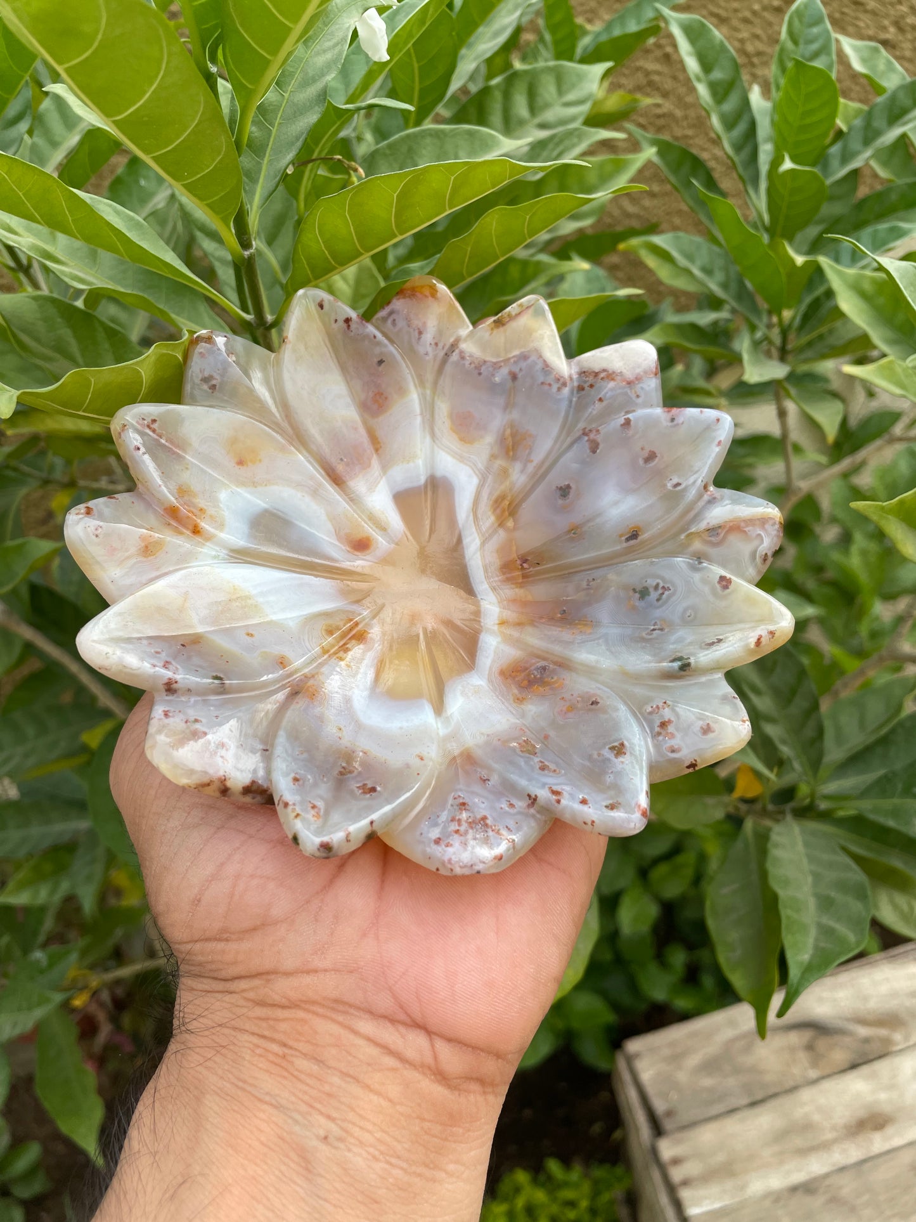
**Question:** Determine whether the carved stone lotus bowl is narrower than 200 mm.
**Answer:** Yes

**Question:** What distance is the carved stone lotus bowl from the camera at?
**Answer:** 302 mm

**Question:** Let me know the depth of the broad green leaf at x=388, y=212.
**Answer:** 264 mm

